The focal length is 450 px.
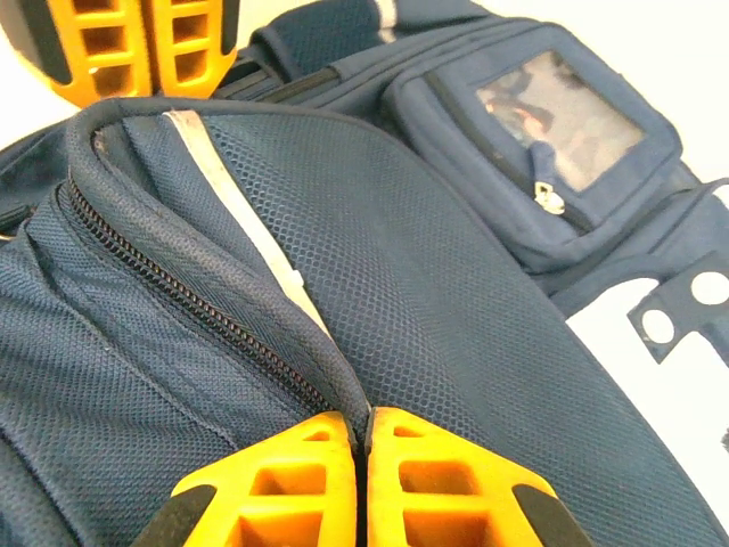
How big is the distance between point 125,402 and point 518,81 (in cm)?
23.8

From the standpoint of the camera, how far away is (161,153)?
0.115m

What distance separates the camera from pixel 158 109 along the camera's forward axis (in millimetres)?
122

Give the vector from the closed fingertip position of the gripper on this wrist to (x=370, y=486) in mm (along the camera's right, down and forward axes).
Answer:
(1, -4, -31)

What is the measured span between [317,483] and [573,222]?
0.180 meters

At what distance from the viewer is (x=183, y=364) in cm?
10.5

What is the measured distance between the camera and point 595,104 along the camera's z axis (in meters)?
0.259

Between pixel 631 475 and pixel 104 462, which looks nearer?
pixel 104 462

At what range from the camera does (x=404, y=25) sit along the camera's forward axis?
0.238 metres

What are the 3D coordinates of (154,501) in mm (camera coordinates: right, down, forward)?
(-43, 48, 92)

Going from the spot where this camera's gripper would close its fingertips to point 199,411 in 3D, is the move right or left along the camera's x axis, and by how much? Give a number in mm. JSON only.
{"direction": "left", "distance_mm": 38}

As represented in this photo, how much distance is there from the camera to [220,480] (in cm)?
6.5

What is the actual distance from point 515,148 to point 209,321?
6.74 inches

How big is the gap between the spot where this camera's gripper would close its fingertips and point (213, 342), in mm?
40

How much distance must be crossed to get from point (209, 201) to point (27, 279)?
0.047 metres

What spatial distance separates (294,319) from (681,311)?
0.192m

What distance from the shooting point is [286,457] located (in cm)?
7.2

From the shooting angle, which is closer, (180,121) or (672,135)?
(180,121)

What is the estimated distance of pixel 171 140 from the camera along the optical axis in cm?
11.7

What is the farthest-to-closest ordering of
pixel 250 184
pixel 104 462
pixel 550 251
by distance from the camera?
pixel 550 251 > pixel 250 184 > pixel 104 462

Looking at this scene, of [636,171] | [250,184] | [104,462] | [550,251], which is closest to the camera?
[104,462]

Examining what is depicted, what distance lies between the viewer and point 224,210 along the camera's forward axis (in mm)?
114

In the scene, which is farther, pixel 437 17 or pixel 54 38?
pixel 437 17

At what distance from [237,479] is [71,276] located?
76mm

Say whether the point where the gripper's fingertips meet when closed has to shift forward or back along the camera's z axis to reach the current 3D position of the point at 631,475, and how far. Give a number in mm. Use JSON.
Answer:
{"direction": "forward", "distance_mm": 41}

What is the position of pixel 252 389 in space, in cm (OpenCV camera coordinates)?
(-2.5, 2.7, 10.3)

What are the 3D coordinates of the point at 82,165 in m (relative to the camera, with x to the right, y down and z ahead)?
(-0.060, -0.022, 0.095)
